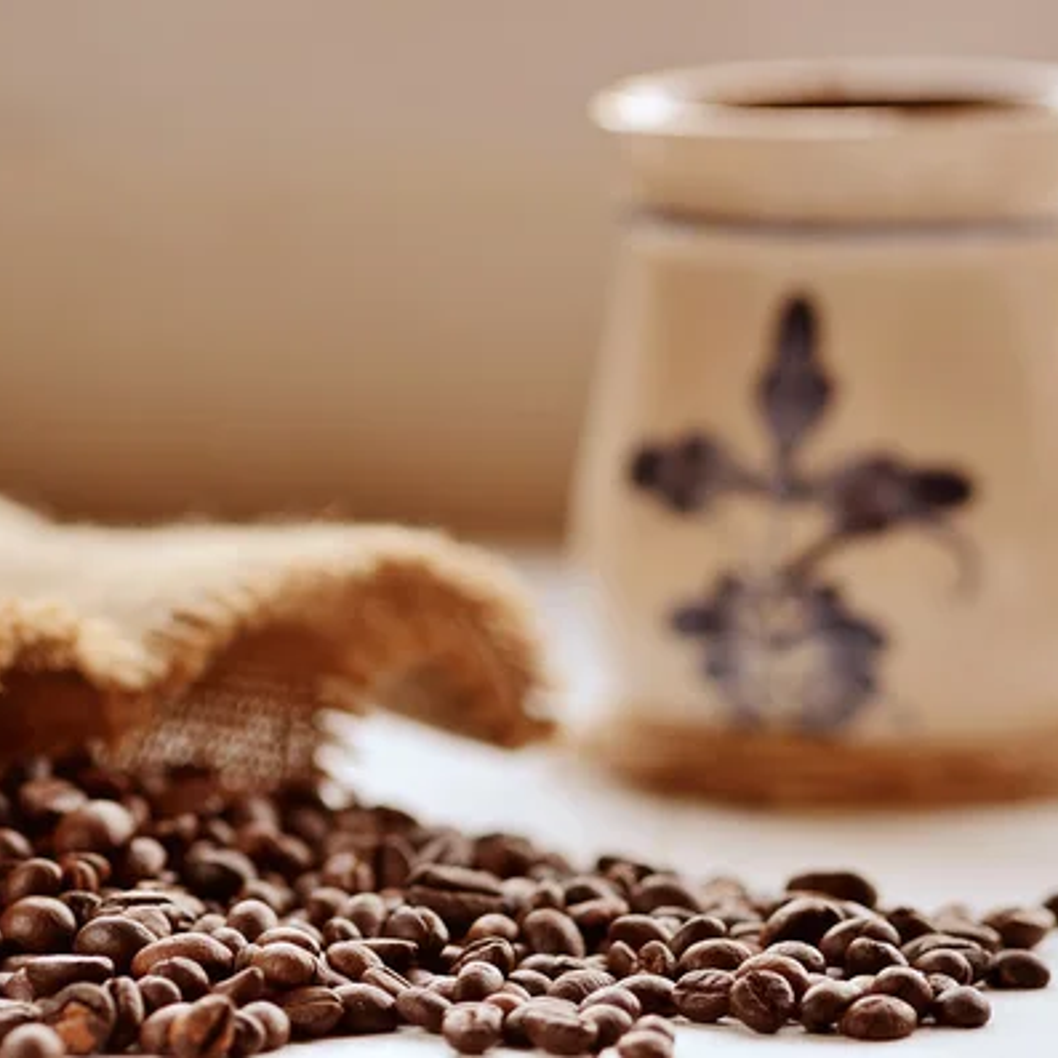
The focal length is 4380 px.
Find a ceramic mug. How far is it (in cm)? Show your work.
Location: (904, 422)
Opposite edges: (803, 795), (995, 65)
Size in the image = sqrt((995 - 803)^2 + (795 - 65)^2) = 755 px
Real size ≈ 10.8 cm
Depth = focal length * real size / size in the image = 4380 * 10.8 / 755 = 62.7 cm
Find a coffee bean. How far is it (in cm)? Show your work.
Location: (835, 886)
Opposite edges: (790, 880), (875, 894)
Size in the image = sqrt((875 - 790)^2 + (894 - 880)^2) = 86 px
Real size ≈ 1.1 cm
Depth = focal length * real size / size in the image = 4380 * 1.1 / 86 = 56.0 cm
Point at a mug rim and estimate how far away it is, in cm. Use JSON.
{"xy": [862, 78], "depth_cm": 66.2}
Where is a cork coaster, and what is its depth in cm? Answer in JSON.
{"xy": [902, 763], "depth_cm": 63.0}
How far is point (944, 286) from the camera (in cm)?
62.3
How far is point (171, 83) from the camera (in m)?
0.838
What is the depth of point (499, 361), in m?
0.832
